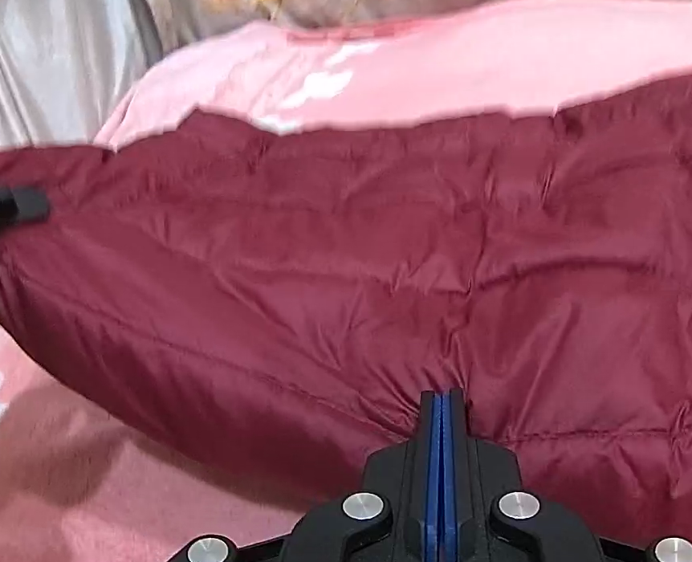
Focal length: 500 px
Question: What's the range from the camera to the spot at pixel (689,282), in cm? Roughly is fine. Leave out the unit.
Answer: 12

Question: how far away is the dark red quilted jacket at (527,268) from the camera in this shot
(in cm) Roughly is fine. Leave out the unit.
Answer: 15

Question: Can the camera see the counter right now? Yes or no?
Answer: no

